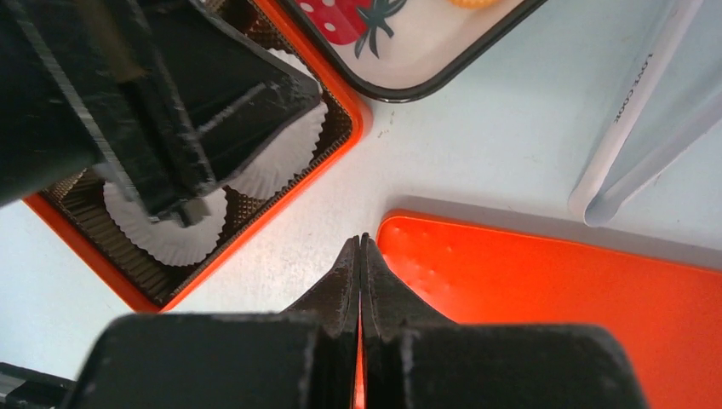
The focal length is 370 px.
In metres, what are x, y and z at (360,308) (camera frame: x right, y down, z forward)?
(-0.001, 0.024, 0.084)

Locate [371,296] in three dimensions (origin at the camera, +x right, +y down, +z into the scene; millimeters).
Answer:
(2, 22, 88)

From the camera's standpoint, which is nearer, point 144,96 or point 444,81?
point 144,96

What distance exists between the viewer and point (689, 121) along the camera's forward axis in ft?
0.724

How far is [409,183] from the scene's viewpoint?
0.255 meters

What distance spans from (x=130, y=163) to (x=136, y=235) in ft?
0.662

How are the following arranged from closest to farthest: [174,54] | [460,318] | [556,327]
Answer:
1. [556,327]
2. [174,54]
3. [460,318]

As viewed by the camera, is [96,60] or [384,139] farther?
[384,139]

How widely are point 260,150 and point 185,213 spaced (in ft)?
0.172

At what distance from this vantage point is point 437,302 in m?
0.272

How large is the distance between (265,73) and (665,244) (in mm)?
270

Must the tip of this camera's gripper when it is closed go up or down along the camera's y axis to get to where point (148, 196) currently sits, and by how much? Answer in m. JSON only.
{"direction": "up", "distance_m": 0.019}

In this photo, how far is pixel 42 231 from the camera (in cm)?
31.0

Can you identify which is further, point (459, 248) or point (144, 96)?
point (459, 248)

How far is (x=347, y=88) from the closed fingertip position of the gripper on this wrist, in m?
0.119

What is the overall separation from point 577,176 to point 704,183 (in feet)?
0.249

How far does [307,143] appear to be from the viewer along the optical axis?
0.250m

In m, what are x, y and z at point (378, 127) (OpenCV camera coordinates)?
(0.010, -0.052, 0.248)

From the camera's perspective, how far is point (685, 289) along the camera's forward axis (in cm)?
24.6

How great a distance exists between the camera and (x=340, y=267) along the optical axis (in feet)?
0.366

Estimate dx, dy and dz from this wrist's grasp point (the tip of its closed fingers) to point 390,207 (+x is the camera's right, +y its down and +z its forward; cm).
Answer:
(2.0, -1.5, 11.2)

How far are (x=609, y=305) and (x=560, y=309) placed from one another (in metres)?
0.032

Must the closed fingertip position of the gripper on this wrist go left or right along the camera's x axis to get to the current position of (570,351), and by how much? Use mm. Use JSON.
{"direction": "right", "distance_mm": 20}

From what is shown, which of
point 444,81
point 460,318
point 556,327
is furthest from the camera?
point 460,318

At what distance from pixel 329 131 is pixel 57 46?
0.154 m

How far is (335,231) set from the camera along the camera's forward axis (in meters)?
0.272

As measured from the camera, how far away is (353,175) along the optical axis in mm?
259
